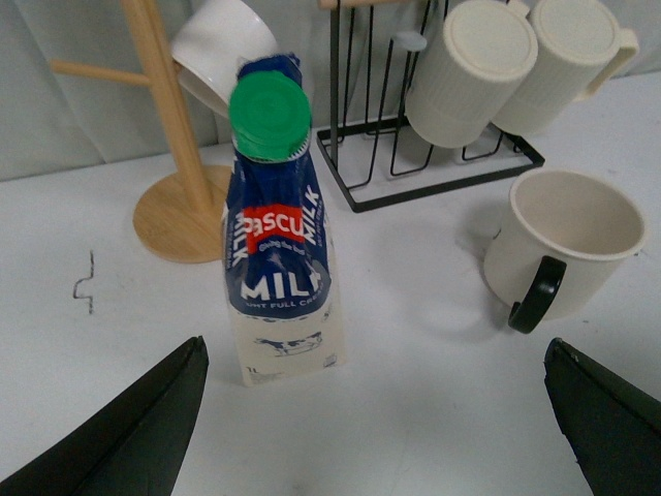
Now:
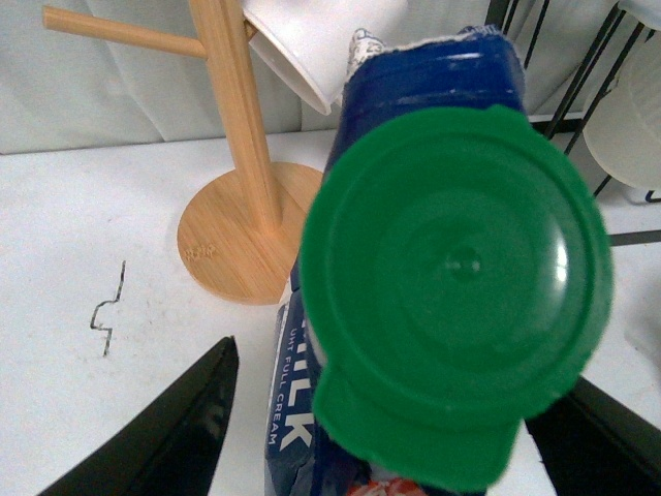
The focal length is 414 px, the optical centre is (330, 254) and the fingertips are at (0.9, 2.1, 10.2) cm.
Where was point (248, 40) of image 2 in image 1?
[177, 74]
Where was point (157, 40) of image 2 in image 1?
[114, 75]
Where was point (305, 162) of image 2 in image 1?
[223, 163]
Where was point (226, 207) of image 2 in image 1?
[169, 200]
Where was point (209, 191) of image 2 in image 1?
[152, 192]
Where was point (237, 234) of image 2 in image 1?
[180, 216]
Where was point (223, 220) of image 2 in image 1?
[168, 209]
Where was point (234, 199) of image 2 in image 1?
[174, 194]
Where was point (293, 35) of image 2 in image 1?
[207, 68]
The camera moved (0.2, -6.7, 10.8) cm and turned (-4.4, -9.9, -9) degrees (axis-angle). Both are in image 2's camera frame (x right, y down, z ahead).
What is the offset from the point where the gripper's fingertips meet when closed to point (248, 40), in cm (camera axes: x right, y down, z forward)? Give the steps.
Same point in image 1: (177, 74)
Lens distortion: small
Without the rotation = (177, 74) rotated by (4.4, 9.9, 9) degrees = (281, 27)
Shift in x = 281 − 248 = 33 px
Pixels from centre = 281 − 330 = -49 px
Depth = (focal length × move right − pixels from centre × move ahead) / shift = (414 × 0.2 − (-49) × 10.8) / 33 = (82.8 − (-529.2)) / 33 = 612 / 33 = 18.5 cm
Right of the camera = (x − centre x) × depth / focal length = (248 − 330) × 18.5 / 414 = -3.7 cm
Down from the camera = (y − centre y) × depth / focal length = (40 − 254) × 18.5 / 414 = -9.6 cm
From the fingertips = (right, down, depth) − fingertips = (-3.7, -9.6, 18.5) − (0.9, 2.1, 10.2) = (-4.6, -11.7, 8.3) cm
Between the fingers? no
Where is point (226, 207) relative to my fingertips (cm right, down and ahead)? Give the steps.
Same point in image 1: (169, 200)
Lens distortion: small
Without the rotation = (169, 200) rotated by (4.4, 9.9, 9) degrees = (257, 152)
Shift in y = 152 − 207 = -55 px
Pixels from centre = 152 − 254 = -102 px
Depth = (focal length × move down − pixels from centre × move ahead) / shift = (414 × (-6.7) − (-102) × 10.8) / (-55) = (-2773.8 − (-1101.6)) / (-55) = -1672.2 / (-55) = 30.4 cm
Right of the camera = (x − centre x) × depth / focal length = (226 − 330) × 30.4 / 414 = -7.6 cm
Down from the camera = (y − centre y) × depth / focal length = (207 − 254) × 30.4 / 414 = -3.5 cm
From the fingertips = (right, down, depth) − fingertips = (-7.6, -3.5, 30.4) − (0.9, 2.1, 10.2) = (-8.5, -5.6, 20.2) cm
Between the fingers? no
